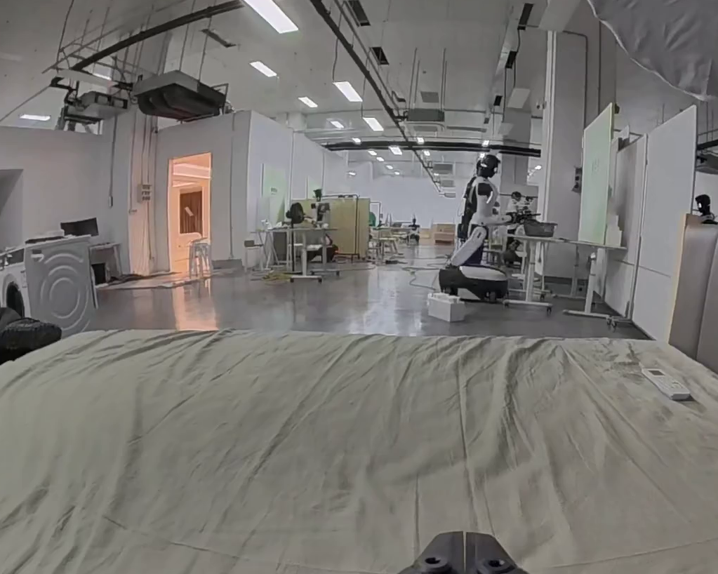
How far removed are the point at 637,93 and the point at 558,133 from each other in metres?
2.010

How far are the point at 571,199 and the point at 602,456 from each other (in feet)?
18.648

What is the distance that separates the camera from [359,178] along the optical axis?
7.762 metres

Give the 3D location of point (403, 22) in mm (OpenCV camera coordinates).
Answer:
(476, -4857, 6399)

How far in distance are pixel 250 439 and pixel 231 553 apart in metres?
0.220

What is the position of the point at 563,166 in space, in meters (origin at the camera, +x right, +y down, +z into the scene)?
(2.853, -1.890, 5.192)

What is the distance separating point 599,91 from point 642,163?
10.155 ft

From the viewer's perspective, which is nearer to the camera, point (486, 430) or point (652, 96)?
point (486, 430)

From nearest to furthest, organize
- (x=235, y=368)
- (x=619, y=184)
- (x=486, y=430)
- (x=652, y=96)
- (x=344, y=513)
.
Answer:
1. (x=344, y=513)
2. (x=486, y=430)
3. (x=235, y=368)
4. (x=619, y=184)
5. (x=652, y=96)

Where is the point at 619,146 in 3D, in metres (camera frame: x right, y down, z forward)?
(2.636, -1.665, 3.524)

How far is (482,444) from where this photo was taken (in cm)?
47.5

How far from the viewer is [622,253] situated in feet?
10.772

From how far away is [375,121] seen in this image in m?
7.879

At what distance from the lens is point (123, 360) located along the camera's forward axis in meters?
0.919

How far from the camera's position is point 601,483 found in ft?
1.166

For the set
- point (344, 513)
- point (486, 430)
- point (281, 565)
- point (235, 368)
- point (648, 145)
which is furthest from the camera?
point (648, 145)

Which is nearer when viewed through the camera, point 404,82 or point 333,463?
point 333,463

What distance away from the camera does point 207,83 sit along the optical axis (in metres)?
6.933

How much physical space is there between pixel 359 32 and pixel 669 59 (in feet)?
24.521

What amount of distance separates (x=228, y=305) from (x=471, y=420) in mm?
4345

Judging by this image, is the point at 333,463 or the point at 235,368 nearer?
the point at 333,463

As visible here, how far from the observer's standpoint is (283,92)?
775.4cm

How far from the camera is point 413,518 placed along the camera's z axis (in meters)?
0.347
